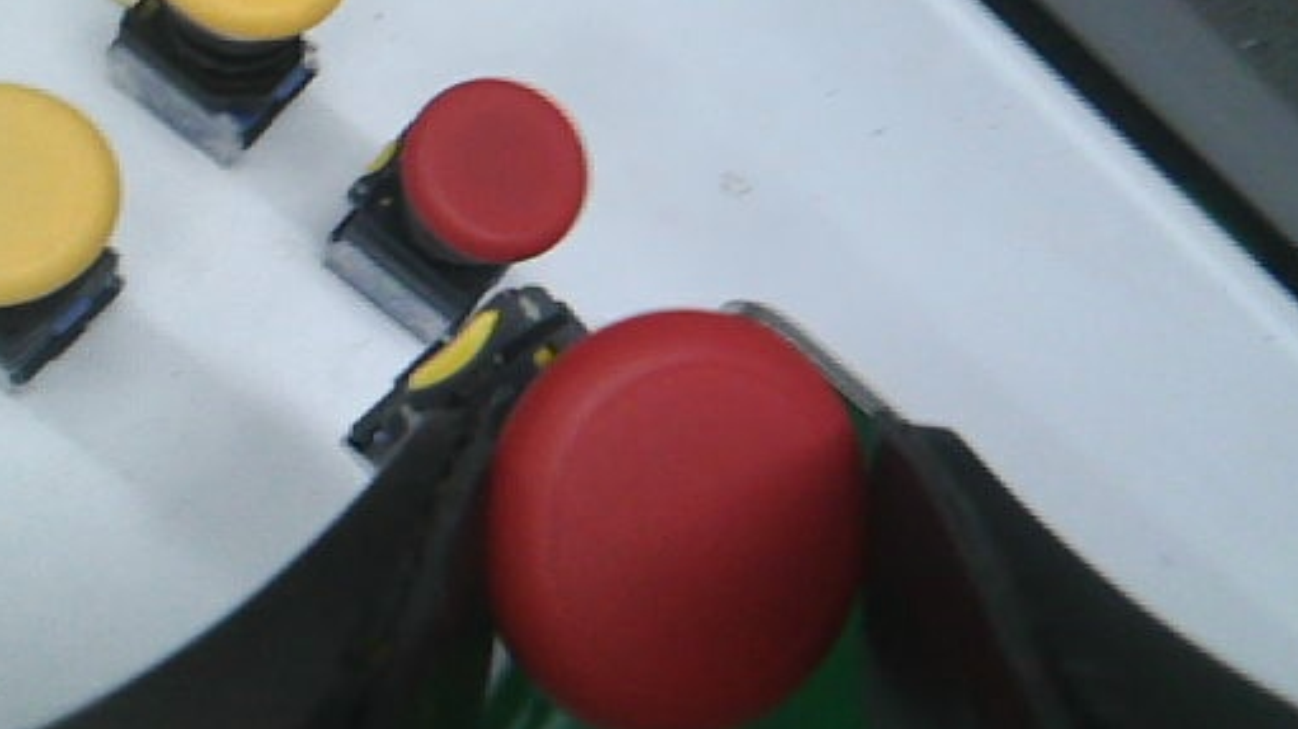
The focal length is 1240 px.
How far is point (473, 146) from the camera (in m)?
0.246
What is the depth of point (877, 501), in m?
0.119
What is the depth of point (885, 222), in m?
0.379
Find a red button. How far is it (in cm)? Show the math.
Location: (674, 514)
Endpoints: (488, 527), (862, 527)
Size in the image = 862 - 488 = 374 px
True size ≈ 3.5 cm
Distance = focal length × true size / size in the image = 1240 × 3.5 / 374 = 11.6 cm
